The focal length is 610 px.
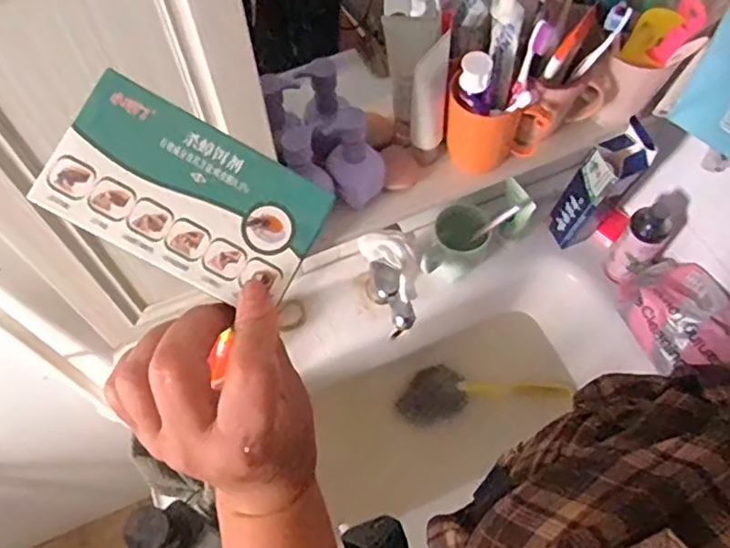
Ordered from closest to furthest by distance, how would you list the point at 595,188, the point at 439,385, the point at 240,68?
the point at 240,68 < the point at 595,188 < the point at 439,385

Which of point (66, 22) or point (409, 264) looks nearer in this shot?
point (66, 22)

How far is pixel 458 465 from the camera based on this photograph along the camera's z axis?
937mm

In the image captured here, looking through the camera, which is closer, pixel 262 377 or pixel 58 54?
pixel 262 377

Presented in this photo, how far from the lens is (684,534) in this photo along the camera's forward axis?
0.712ft

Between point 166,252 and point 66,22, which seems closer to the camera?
point 166,252

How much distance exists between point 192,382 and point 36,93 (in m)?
0.264

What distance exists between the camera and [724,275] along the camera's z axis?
826mm

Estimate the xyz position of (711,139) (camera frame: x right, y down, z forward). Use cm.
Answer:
(34.9, -13.6, 61.7)

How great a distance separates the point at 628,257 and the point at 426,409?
0.378 meters

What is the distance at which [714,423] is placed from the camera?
249 mm

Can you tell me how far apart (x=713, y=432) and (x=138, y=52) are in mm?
389

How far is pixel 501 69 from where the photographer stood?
0.640m

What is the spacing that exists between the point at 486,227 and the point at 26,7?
64.4 cm

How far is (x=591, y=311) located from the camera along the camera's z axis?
95.7 centimetres

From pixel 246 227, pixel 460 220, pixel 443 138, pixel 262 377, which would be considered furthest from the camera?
pixel 460 220

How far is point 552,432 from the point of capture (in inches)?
16.27

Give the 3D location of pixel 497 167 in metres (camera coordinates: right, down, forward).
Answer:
(0.163, -0.131, 0.750)

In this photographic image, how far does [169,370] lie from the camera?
0.223m

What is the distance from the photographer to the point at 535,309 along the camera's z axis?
995 mm

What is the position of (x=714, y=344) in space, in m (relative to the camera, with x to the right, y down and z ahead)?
(0.451, 0.091, 0.793)

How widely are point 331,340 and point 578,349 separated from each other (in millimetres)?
394
